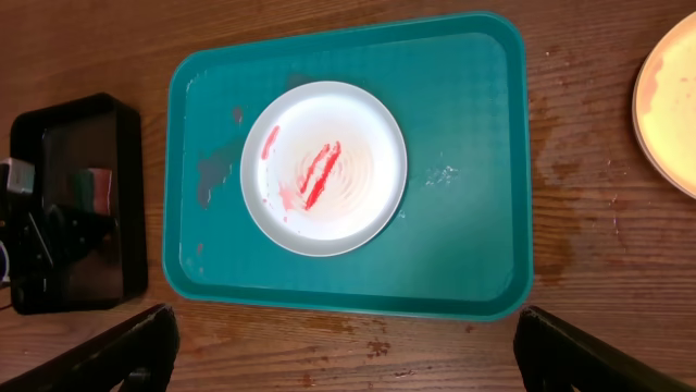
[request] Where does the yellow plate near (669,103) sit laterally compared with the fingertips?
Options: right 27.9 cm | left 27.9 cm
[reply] right 27.9 cm
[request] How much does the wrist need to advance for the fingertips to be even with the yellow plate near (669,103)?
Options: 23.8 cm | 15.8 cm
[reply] 23.8 cm
